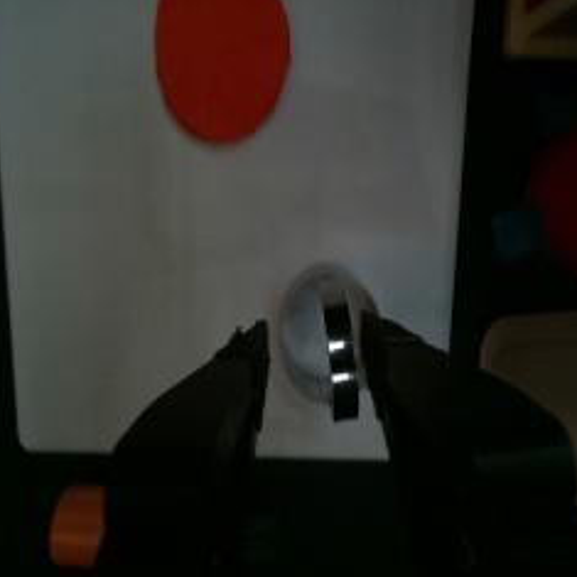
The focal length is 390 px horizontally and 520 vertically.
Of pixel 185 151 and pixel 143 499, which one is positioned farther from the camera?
pixel 185 151

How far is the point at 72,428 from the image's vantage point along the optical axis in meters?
0.250

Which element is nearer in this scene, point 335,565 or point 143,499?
point 143,499

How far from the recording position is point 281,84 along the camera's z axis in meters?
0.219

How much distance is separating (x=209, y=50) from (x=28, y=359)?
0.599ft

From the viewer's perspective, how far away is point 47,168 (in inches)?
8.97

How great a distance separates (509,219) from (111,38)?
9.90 inches

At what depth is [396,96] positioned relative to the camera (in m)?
0.226

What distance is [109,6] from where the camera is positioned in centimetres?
21.6

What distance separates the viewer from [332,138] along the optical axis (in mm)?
229

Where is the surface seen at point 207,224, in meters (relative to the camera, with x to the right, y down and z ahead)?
(-0.049, -0.029, 0.234)

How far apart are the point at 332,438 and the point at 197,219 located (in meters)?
0.137

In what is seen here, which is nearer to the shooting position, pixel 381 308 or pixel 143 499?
pixel 143 499

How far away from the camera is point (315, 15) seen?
0.219 meters

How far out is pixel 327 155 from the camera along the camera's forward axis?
0.755 feet

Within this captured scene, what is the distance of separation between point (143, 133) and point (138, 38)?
4.0 cm

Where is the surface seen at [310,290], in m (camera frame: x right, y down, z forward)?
(0.014, 0.001, 0.240)
